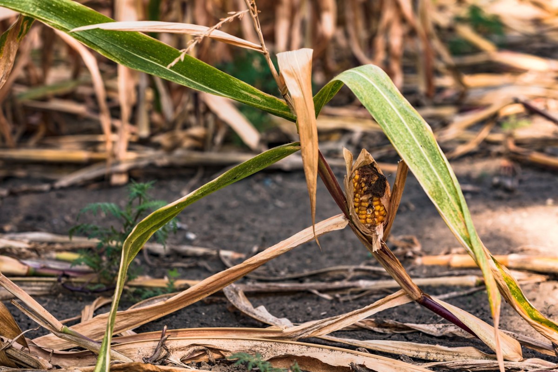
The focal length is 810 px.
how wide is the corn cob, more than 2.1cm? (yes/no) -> Yes
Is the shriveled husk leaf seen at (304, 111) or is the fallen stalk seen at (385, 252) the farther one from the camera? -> The fallen stalk
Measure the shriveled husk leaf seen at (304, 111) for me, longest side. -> 20.7cm
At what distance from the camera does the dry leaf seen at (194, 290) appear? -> 105.2cm
